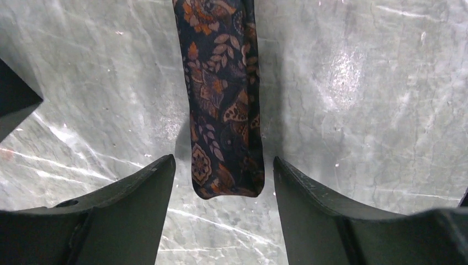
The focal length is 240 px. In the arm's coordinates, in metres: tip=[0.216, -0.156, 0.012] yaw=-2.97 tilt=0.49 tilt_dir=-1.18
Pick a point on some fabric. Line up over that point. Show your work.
Fabric: pixel (217, 30)
Where the gripper would land: (223, 161)
Gap right in the picture ~ 0.000 m
Gap up in the picture ~ 0.075 m
Picture right, in the arm's axes = (cos(yaw), sin(yaw)) = (cos(-2.97), sin(-2.97)) = (-0.985, -0.171)
Picture up, in the arm's axes = (-sin(yaw), cos(yaw)) = (0.171, -0.985)
Move = gap right * picture right + gap up * picture up = 0.000 * (-0.985, -0.171) + 0.075 * (0.171, -0.985) = (0.013, -0.074) m
New position = tip + move = (0.216, -0.156) + (0.013, -0.074) = (0.229, -0.230) m
Length of the move = sqrt(0.013**2 + (-0.074)**2) = 0.075 m
Lined up before the move (within 0.02 m)? 0.075 >= 0.02, so no
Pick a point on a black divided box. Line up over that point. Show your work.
Black divided box: pixel (20, 100)
Where the gripper would land: (223, 161)
Gap right in the picture ~ -0.119 m
Gap up in the picture ~ 0.037 m
Picture right, in the arm's axes = (cos(yaw), sin(yaw)) = (cos(-2.97), sin(-2.97)) = (-0.985, -0.171)
Picture up, in the arm's axes = (-sin(yaw), cos(yaw)) = (0.171, -0.985)
Move = gap right * picture right + gap up * picture up = -0.119 * (-0.985, -0.171) + 0.037 * (0.171, -0.985) = (0.124, -0.016) m
New position = tip + move = (0.216, -0.156) + (0.124, -0.016) = (0.340, -0.172) m
Length of the move = sqrt(0.124**2 + (-0.016)**2) = 0.125 m
Lined up before the move (within 0.02 m)? 0.125 >= 0.02, so no
